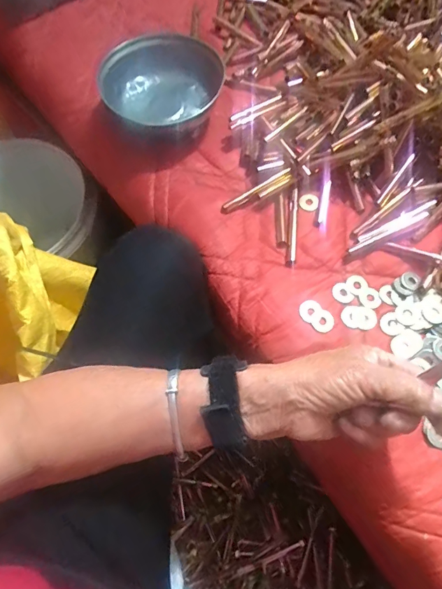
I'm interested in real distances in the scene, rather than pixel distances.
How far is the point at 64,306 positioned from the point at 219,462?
0.375 meters

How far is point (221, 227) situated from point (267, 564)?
49.8cm

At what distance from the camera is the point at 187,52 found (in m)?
0.489

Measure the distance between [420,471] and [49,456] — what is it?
0.958 ft

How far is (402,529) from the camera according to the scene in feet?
1.078

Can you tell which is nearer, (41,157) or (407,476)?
(407,476)

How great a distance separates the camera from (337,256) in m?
0.418

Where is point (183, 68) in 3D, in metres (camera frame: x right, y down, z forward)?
(-0.046, -0.279, 0.498)

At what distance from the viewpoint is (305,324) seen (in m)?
0.386

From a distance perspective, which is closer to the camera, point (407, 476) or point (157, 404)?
point (157, 404)

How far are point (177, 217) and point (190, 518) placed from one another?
50.4cm

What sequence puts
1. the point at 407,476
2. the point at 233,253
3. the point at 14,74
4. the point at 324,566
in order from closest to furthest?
the point at 407,476 → the point at 233,253 → the point at 324,566 → the point at 14,74

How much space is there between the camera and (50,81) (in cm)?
75.8

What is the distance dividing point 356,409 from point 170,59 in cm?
45.7

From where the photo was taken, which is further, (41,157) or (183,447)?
(41,157)

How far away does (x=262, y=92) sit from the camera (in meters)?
0.514

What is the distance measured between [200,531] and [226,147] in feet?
1.902

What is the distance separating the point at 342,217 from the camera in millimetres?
440

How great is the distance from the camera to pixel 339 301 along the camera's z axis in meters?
0.401

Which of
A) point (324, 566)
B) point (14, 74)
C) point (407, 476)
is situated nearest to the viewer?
point (407, 476)

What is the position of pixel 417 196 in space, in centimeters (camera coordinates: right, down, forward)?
(20.3, -10.1, 41.5)

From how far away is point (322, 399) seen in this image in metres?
0.280

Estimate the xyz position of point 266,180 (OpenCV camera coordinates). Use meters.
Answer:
(0.050, -0.126, 0.444)
